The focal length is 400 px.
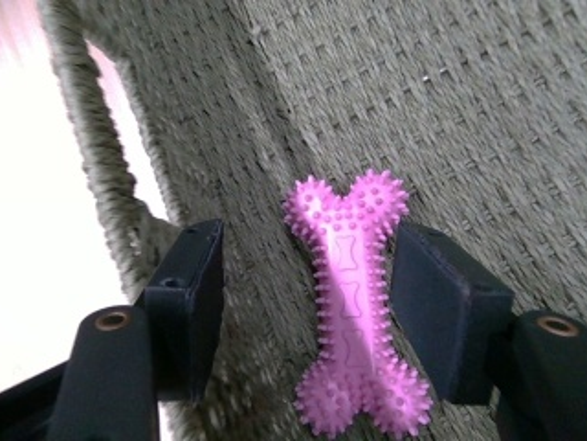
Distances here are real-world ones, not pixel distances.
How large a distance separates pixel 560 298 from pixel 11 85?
1.169ft

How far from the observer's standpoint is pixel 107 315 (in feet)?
0.22

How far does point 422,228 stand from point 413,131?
0.12 meters

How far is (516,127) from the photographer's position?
201 millimetres

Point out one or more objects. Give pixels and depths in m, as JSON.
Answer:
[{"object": "spiky pink bone toy", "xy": [353, 298], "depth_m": 0.171}]

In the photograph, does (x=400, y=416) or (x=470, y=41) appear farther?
(x=470, y=41)

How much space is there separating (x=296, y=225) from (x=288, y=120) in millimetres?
68

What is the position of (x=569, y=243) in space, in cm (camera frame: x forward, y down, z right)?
(19.1, 1.1, 12.7)

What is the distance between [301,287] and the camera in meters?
0.21

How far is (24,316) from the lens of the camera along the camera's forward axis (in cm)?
24.2

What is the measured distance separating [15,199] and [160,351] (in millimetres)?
249

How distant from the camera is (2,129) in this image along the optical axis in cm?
26.5

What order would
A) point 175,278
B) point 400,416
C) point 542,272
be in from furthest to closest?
point 542,272 > point 400,416 > point 175,278

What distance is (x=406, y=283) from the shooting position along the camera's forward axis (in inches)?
3.87

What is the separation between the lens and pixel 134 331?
6.4 centimetres

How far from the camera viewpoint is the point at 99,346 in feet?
0.20

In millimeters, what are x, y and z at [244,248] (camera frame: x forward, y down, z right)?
(217, 15, -27)

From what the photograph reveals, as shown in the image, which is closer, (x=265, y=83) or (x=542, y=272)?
(x=542, y=272)
